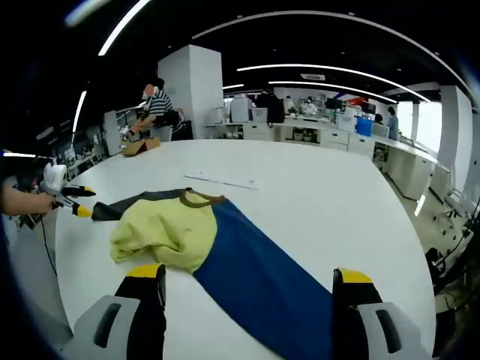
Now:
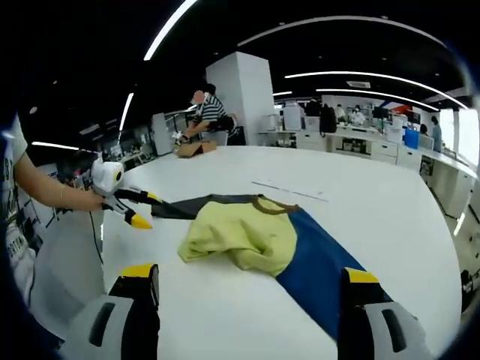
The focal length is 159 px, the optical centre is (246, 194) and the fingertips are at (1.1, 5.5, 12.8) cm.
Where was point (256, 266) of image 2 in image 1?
[174, 263]
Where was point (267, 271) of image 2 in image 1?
[184, 267]
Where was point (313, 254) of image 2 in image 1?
[233, 247]
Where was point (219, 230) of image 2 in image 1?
[136, 227]
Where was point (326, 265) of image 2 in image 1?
[247, 258]
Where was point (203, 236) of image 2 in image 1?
[124, 235]
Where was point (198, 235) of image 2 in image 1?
[119, 233]
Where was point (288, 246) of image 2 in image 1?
[206, 240]
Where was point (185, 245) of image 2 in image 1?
[114, 245]
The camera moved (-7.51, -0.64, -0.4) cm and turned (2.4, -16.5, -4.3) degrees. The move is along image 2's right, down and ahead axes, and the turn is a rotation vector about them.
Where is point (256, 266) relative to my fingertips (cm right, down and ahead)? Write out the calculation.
In image 1: (174, 263)
Lens distortion: too large to triangulate
Depth ≈ 24.2 cm
Right of the camera ≈ 1.7 cm
Down from the camera ≈ 11.9 cm
From the fingertips = (right, down, depth) - fingertips = (1.7, 11.9, 24.2) - (1.1, 5.5, 12.8) = (0.6, 6.4, 11.4) cm
Would the fingertips close on that exact spot? no
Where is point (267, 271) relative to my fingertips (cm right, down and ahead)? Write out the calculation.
In image 1: (184, 267)
Lens distortion: too large to triangulate
Depth ≈ 23.6 cm
Right of the camera ≈ 3.4 cm
Down from the camera ≈ 12.5 cm
From the fingertips = (right, down, depth) - fingertips = (3.4, 12.5, 23.6) - (1.1, 5.5, 12.8) = (2.3, 7.0, 10.8) cm
Would the fingertips close on that exact spot? no
